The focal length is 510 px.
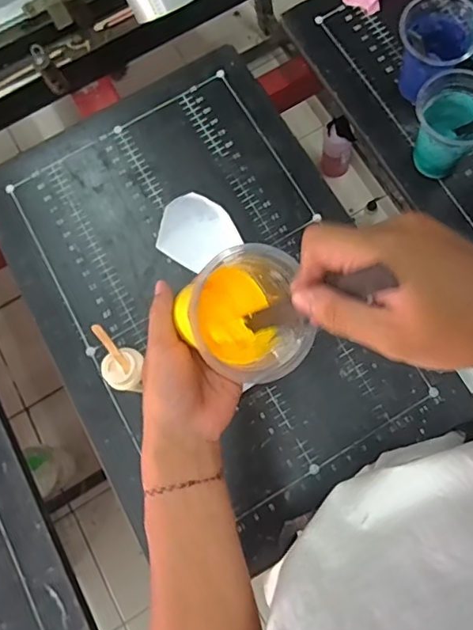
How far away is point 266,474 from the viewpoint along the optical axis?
58.3 centimetres

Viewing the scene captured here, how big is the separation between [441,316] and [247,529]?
41.3 cm

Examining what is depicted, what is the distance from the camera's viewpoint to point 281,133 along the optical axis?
0.66m

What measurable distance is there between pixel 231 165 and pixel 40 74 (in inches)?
10.57

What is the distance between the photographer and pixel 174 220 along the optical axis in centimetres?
62.9

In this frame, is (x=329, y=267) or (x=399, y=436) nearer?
(x=329, y=267)

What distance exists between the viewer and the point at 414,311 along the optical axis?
0.801ft

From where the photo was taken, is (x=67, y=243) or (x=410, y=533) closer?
(x=410, y=533)

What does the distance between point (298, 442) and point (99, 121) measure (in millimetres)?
497

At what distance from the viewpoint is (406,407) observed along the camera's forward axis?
1.867 ft

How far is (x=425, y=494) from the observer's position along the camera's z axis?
0.38 meters

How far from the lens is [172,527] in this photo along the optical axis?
38.8 centimetres

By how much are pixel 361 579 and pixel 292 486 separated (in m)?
0.23

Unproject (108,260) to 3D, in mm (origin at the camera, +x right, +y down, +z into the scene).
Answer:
(-156, -70, 660)

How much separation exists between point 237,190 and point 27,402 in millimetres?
1063

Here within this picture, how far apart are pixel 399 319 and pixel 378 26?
23.32 inches

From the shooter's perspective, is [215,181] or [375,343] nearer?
[375,343]

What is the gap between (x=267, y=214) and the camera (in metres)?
0.64

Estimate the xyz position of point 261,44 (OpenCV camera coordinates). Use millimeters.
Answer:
(84, -881, 1611)

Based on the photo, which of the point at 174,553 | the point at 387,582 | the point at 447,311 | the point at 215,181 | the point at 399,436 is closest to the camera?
the point at 447,311

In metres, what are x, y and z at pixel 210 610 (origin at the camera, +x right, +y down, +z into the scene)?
(-0.015, 0.201, 0.374)

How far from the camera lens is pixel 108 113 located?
0.71 metres

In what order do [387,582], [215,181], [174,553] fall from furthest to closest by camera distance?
[215,181]
[174,553]
[387,582]
